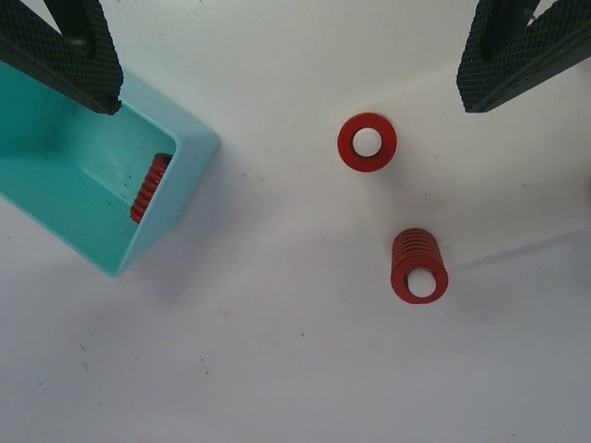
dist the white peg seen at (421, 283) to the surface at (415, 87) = 12.0 centimetres.
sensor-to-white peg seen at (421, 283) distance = 18.7 centimetres.
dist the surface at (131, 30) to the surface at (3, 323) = 32.7 centimetres.
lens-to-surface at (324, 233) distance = 26.5 centimetres.
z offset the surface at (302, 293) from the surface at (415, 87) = 6.0 centimetres.
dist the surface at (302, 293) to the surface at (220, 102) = 15.5 centimetres.
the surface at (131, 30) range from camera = 26.0 centimetres.
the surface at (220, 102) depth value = 25.8 centimetres.
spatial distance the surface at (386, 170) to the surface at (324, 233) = 6.5 centimetres.
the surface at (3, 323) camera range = 37.2 centimetres.
